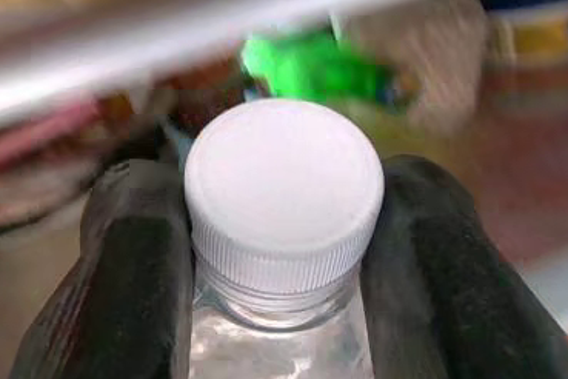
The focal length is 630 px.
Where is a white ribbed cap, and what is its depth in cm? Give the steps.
Position in the image: (284, 174)
Edges: (284, 100), (284, 302)
Apparent size = 302 - 100 = 202 px
Physical size ≈ 3.0 cm
Depth = focal length · physical size / apparent size = 630 · 3.0 / 202 = 9.4 cm
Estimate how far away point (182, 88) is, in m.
0.426
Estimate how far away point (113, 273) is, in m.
0.071
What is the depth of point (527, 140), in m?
0.376
